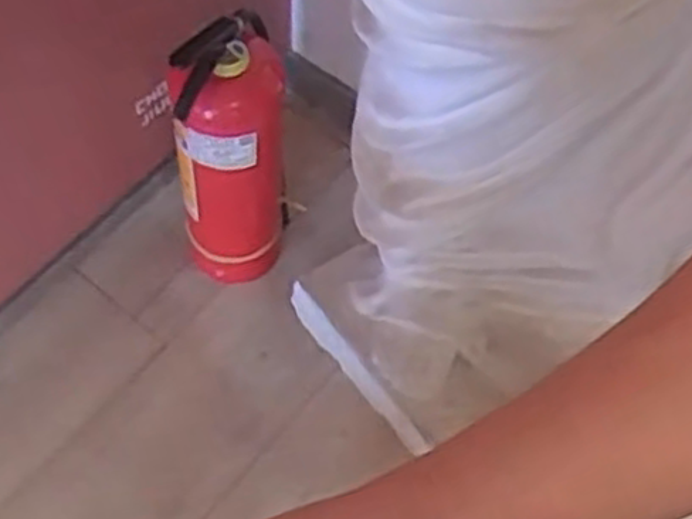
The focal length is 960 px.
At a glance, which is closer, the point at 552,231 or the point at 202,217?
the point at 552,231

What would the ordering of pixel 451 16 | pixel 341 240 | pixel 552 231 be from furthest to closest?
1. pixel 341 240
2. pixel 552 231
3. pixel 451 16

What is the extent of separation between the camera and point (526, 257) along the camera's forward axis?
1.097 meters

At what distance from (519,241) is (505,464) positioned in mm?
762

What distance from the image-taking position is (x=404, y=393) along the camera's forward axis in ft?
3.997

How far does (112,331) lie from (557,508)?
1.087 metres

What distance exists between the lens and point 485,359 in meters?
1.247

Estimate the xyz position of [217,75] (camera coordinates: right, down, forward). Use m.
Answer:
(-0.136, -0.195, 1.009)

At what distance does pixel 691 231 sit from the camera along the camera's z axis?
803 millimetres

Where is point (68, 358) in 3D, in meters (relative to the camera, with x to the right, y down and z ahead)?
(-0.380, 0.135, 1.294)

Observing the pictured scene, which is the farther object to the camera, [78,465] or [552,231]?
[78,465]

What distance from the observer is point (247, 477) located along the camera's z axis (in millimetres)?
1245

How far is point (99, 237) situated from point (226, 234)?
23.1 centimetres

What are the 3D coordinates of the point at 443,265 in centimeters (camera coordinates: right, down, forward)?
(11.6, 0.8, 115.9)

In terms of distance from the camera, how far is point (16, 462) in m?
1.201

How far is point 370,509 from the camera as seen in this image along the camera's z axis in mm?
321

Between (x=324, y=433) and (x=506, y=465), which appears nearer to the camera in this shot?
(x=506, y=465)

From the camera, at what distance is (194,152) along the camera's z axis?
43.52 inches

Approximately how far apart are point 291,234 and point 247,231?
0.396 ft

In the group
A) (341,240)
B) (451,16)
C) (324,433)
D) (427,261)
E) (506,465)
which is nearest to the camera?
(506,465)

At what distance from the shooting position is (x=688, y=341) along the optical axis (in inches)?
12.90

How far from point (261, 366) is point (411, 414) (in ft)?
0.741

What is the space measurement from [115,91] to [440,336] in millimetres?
668
